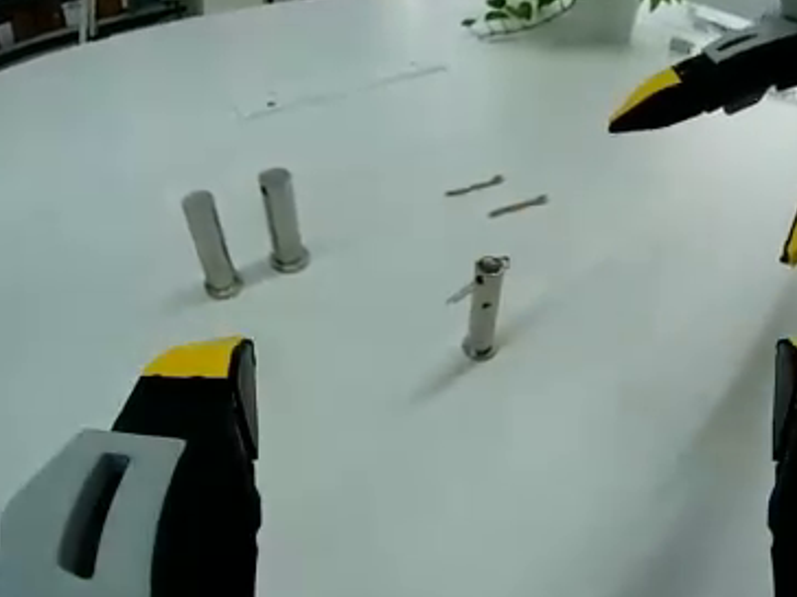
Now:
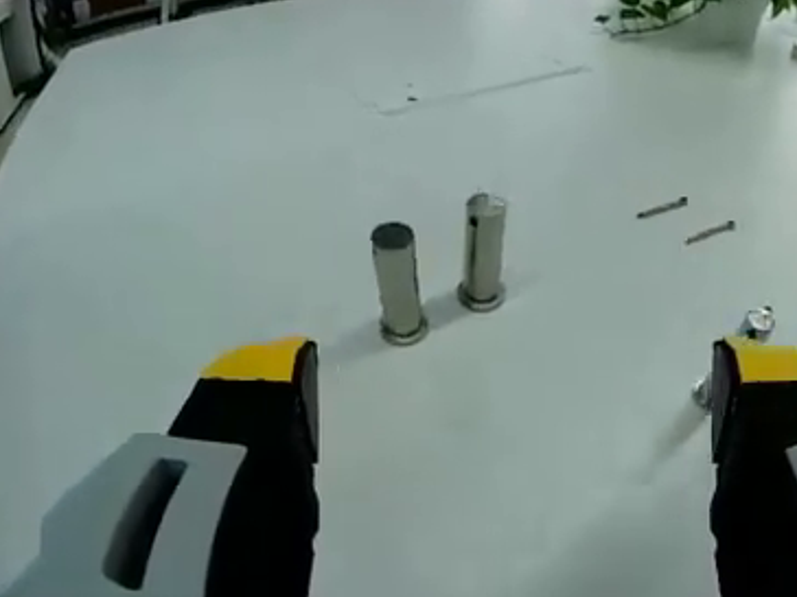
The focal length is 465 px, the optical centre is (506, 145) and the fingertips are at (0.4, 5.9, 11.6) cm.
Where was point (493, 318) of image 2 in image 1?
[300, 278]
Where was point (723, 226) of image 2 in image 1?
[533, 200]
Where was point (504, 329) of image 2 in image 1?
[312, 290]
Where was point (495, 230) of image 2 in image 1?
[283, 200]
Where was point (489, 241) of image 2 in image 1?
[280, 209]
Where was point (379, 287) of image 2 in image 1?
[195, 248]
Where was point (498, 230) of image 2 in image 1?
[285, 200]
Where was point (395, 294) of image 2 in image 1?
[211, 258]
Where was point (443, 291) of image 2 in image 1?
[256, 259]
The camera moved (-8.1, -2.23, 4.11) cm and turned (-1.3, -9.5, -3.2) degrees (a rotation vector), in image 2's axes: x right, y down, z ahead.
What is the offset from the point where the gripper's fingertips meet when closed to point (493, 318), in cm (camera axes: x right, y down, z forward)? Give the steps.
In image 1: (300, 278)
Lens distortion: too large to triangulate
Depth ≈ 23.8 cm
Right of the camera ≈ -0.7 cm
Down from the camera ≈ 9.3 cm
From the fingertips = (right, down, depth) - fingertips = (-0.7, 9.3, 23.8) - (0.4, 5.9, 11.6) = (-1.1, 3.4, 12.2) cm
Is that point where the fingertips would close? no
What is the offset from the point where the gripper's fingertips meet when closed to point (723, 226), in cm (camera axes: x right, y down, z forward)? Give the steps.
In image 1: (533, 200)
Lens distortion: too large to triangulate
Depth ≈ 31.8 cm
Right of the camera ≈ 16.3 cm
Down from the camera ≈ 6.1 cm
From the fingertips = (right, down, depth) - fingertips = (16.3, 6.1, 31.8) - (0.4, 5.9, 11.6) = (15.9, 0.2, 20.2) cm
Is that point where the fingertips would close? no
